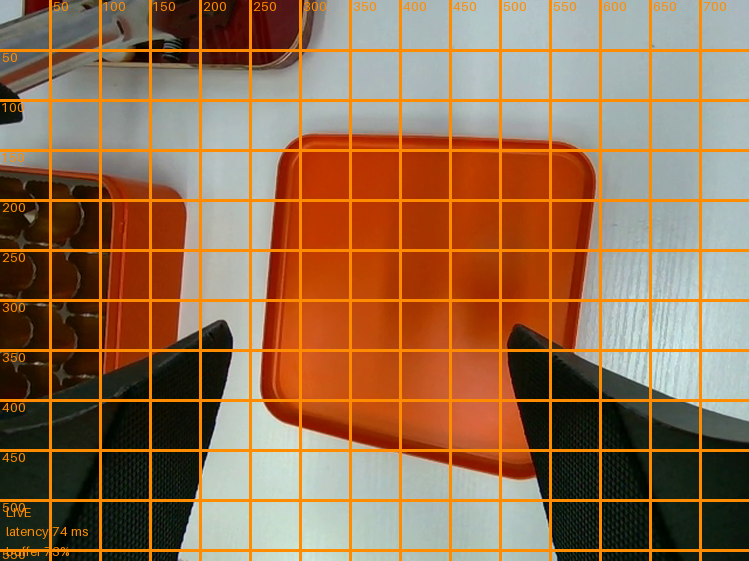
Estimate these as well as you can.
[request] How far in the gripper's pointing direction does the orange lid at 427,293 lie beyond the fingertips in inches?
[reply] around 3.4 inches
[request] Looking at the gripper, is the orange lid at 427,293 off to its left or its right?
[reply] right
